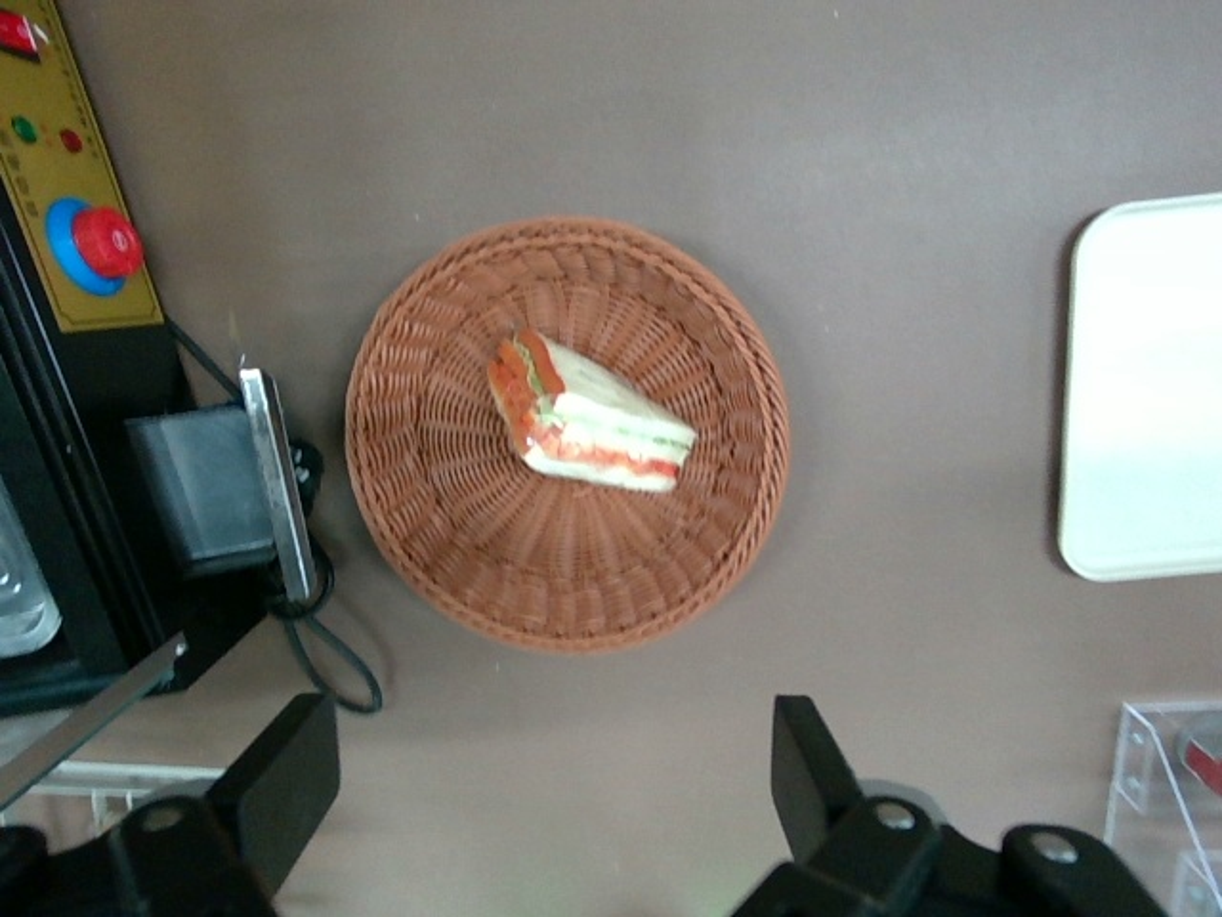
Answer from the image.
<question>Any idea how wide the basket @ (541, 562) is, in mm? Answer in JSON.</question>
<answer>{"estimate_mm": 292}</answer>
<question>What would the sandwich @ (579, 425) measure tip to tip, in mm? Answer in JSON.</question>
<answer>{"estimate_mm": 146}</answer>
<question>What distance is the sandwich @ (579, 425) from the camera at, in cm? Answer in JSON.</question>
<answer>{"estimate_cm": 41.9}</answer>
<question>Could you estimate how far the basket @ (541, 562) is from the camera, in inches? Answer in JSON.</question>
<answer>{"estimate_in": 22.0}</answer>
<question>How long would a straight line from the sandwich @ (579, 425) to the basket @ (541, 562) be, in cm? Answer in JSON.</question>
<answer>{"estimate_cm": 17.3}</answer>
